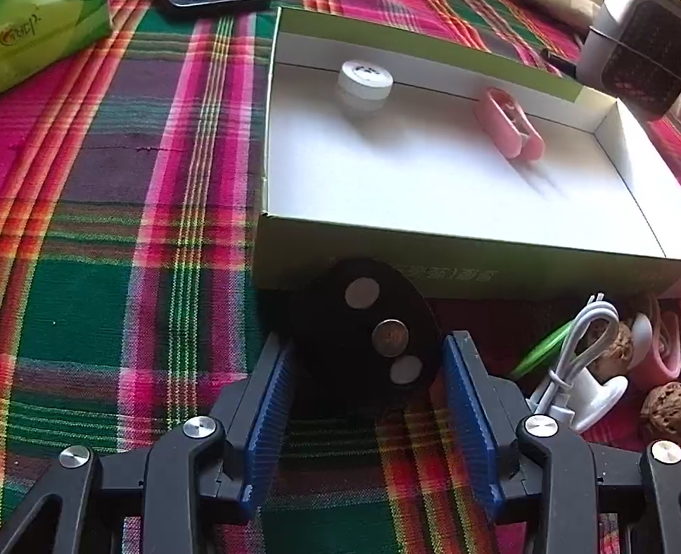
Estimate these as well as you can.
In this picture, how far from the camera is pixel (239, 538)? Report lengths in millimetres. 100 millimetres
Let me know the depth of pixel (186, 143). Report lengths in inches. 6.7 inches
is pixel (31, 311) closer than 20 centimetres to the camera yes
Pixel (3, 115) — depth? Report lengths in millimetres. 152 millimetres
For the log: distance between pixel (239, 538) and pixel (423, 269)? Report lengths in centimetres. 9.9 centimetres
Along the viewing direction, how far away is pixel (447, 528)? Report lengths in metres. 0.112 metres
